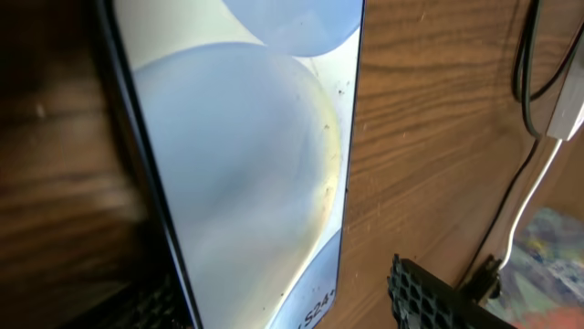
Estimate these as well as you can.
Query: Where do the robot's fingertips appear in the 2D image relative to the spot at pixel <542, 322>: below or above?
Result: The robot's fingertips appear above the spot at pixel <542, 322> in the 2D image.
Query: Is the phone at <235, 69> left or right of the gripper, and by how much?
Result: 13 millimetres left, approximately.
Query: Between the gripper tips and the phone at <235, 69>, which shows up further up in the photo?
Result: The phone at <235, 69> is further up in the photo.
